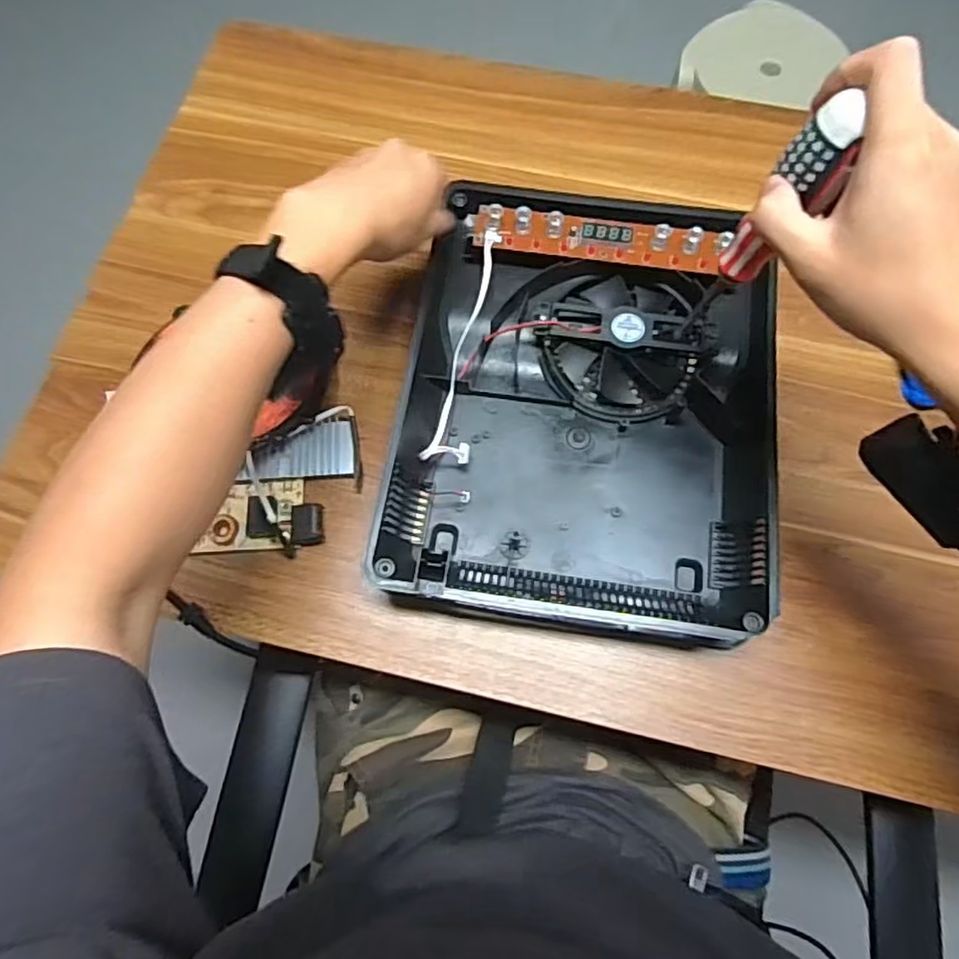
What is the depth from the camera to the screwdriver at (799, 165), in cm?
36.1
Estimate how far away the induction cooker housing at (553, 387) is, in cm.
49.0
